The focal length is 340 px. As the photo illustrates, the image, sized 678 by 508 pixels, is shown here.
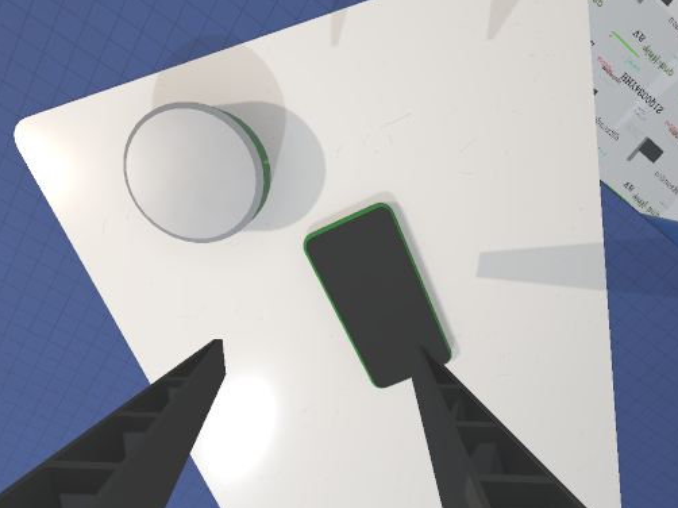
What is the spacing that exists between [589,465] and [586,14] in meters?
0.383

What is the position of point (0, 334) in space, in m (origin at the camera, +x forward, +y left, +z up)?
(0.276, 0.272, -0.065)

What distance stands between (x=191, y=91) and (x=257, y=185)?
0.081 metres

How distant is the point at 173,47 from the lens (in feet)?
0.721

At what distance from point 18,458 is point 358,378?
32.1 centimetres

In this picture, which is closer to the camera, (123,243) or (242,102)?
(242,102)

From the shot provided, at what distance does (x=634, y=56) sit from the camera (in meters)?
1.046

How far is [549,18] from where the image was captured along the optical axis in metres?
0.219

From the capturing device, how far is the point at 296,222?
0.254 m

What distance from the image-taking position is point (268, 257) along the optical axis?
0.858 feet

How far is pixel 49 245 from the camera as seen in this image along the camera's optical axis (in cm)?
25.6

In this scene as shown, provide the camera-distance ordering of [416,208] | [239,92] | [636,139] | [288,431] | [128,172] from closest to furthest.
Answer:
[128,172]
[239,92]
[416,208]
[288,431]
[636,139]

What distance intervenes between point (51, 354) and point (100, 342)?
1.69 inches

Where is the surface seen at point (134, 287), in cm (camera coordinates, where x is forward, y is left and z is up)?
(26.6, 15.8, -2.6)

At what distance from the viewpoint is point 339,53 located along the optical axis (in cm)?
22.2

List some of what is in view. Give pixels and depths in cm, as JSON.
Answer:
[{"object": "phone", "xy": [377, 292], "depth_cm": 26.3}, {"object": "can", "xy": [196, 172], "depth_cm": 20.8}]

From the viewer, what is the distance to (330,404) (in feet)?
0.995

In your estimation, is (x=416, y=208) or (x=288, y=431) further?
(x=288, y=431)
